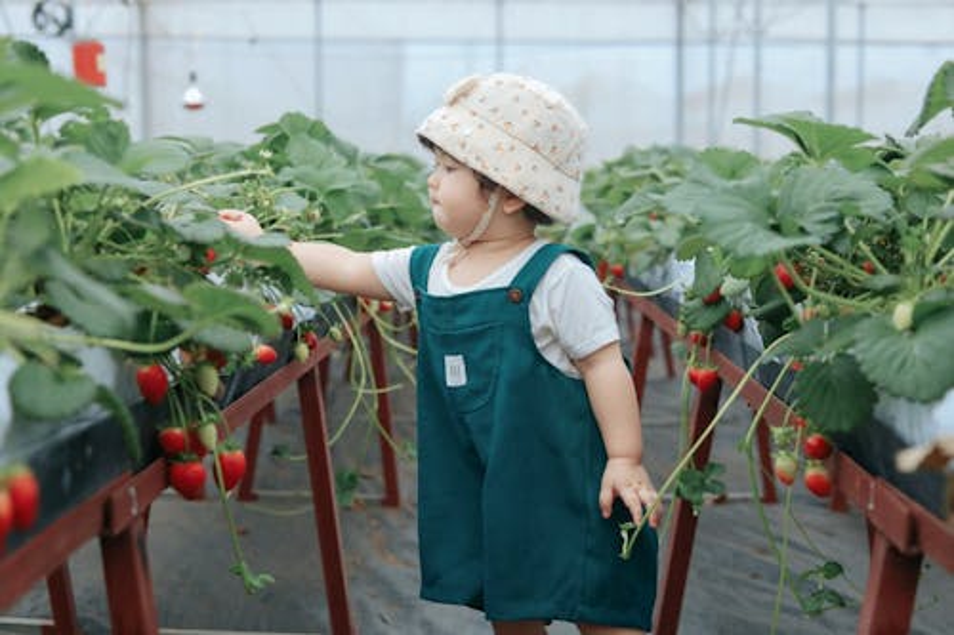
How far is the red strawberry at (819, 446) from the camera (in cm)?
142.1
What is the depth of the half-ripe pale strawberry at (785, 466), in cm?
147.7
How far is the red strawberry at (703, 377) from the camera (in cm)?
214.1
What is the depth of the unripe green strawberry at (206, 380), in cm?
133.1
